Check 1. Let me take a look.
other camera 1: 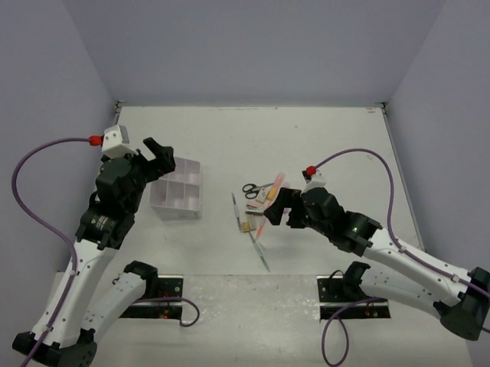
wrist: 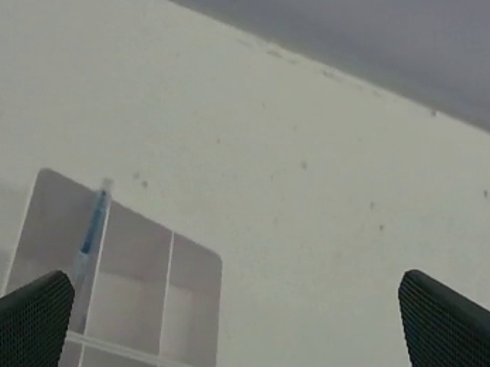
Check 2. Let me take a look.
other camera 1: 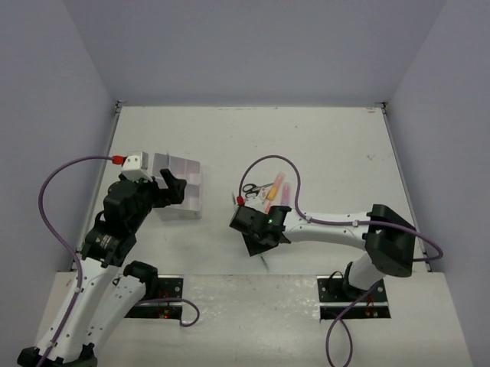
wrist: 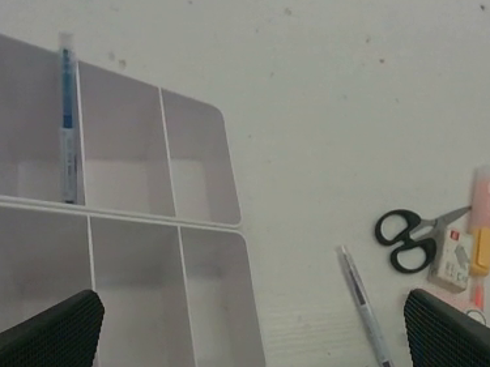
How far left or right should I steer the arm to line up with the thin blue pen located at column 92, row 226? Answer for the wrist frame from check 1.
9.6 cm left.
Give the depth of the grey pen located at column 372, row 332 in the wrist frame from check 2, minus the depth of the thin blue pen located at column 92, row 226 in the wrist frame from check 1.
6.2 cm.
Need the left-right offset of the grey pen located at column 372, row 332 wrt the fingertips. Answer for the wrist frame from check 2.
8.9 cm right.
